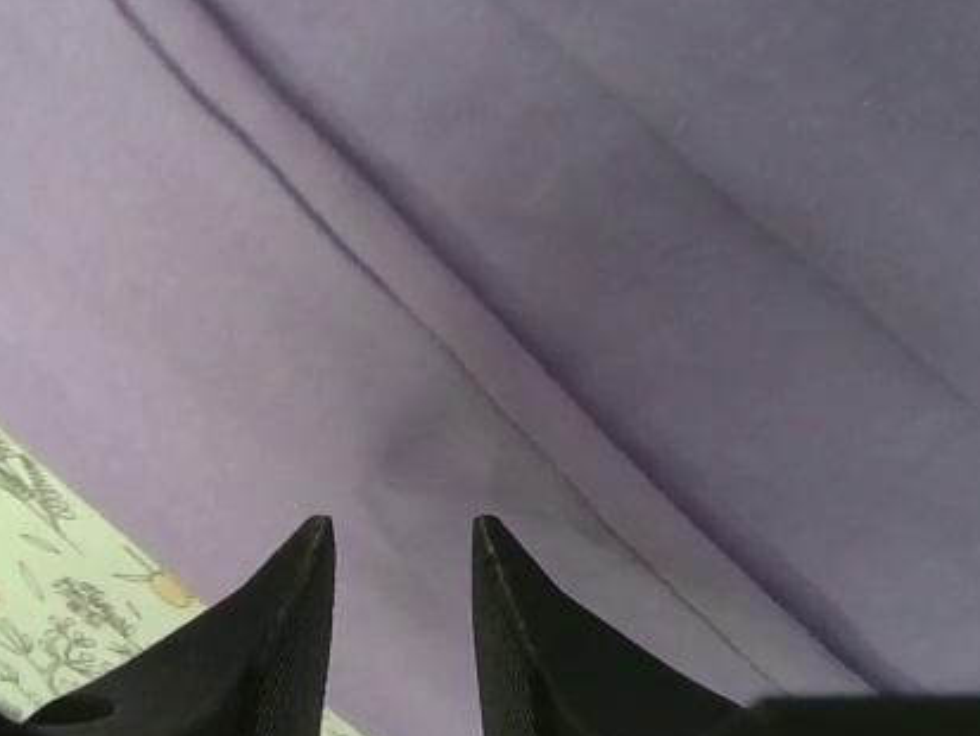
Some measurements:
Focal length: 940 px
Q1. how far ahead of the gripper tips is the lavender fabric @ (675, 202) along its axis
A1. Something like 1.6 cm.

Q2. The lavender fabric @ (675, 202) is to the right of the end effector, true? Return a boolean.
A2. true

